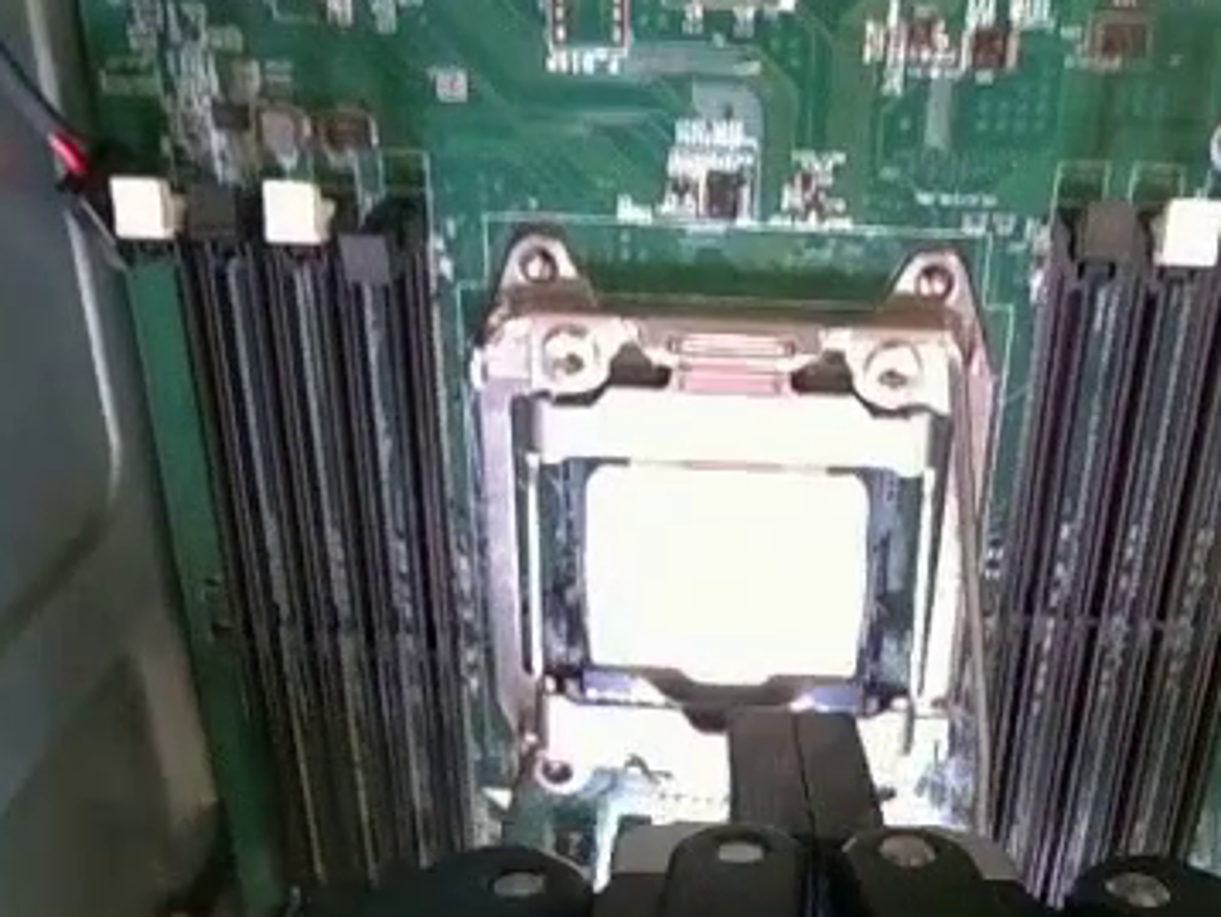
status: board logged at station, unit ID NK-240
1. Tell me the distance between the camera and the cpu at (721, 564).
Approx. 8.1 in
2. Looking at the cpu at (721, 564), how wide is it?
Approx. 1.7 in
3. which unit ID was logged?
NK-240
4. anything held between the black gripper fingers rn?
nothing visible, fingers look closed together
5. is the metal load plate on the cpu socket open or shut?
shut
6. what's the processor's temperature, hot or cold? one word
Unknown
